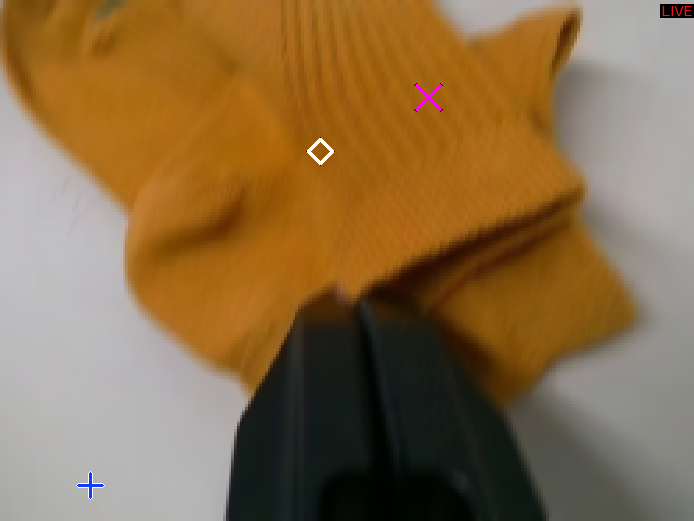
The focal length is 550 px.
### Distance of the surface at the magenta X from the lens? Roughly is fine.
Roughly 10 cm

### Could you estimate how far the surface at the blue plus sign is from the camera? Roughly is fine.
Roughly 12 cm

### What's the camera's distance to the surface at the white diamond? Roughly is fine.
Roughly 11 cm

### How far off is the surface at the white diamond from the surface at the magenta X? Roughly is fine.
Roughly 2 cm

